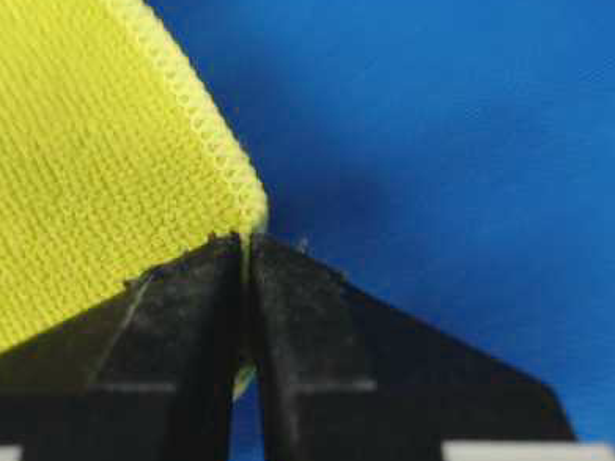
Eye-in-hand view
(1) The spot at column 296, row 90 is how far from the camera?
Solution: Maybe 21.4 cm.
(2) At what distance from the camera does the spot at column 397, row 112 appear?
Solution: The camera is 21.3 cm from the spot at column 397, row 112.
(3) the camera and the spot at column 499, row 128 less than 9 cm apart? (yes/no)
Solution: no
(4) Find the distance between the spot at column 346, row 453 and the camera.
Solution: 7.6 cm, roughly.
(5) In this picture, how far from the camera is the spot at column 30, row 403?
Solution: I'd say 7.8 cm.
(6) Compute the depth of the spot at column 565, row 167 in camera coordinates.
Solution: The camera is 21.2 cm from the spot at column 565, row 167.
